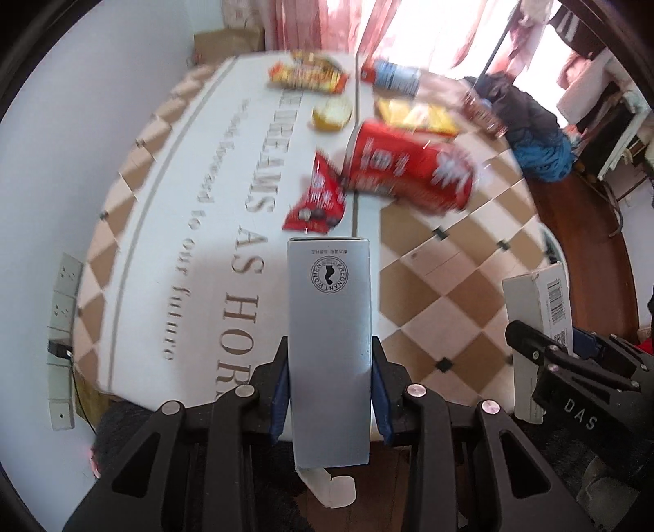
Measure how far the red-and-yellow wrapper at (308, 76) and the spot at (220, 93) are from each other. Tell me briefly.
Looks like 13.0cm.
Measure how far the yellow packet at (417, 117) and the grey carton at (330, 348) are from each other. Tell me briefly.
Looks like 29.6cm.
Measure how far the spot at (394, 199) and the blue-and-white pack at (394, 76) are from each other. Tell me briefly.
Looks like 21.4cm.
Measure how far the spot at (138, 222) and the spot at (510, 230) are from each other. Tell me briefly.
Looks like 40.6cm.
